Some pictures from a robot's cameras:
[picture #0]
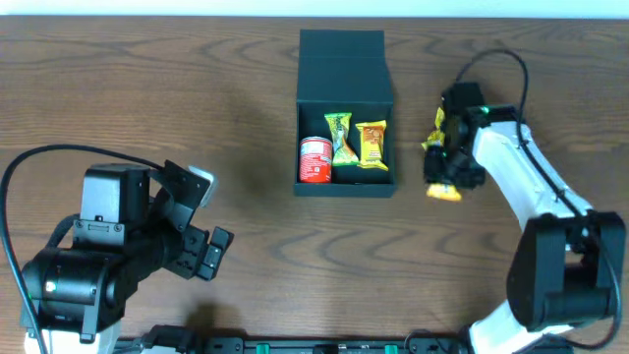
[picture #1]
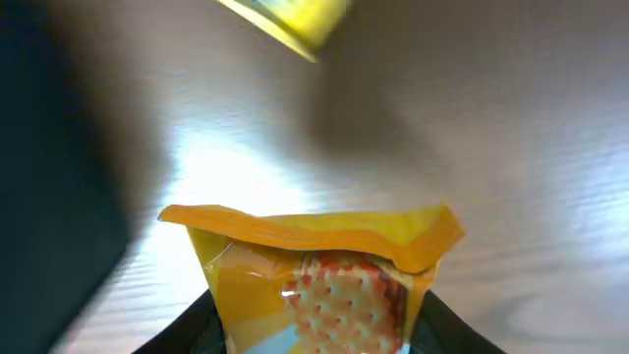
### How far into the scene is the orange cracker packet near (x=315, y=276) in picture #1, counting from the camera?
0.065 metres

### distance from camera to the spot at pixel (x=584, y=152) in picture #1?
0.149 metres

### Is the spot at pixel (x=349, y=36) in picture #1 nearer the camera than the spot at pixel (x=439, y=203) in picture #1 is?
Yes

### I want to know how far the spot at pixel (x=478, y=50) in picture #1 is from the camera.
0.128 metres

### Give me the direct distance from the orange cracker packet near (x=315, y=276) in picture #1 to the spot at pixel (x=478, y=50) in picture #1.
0.116 metres

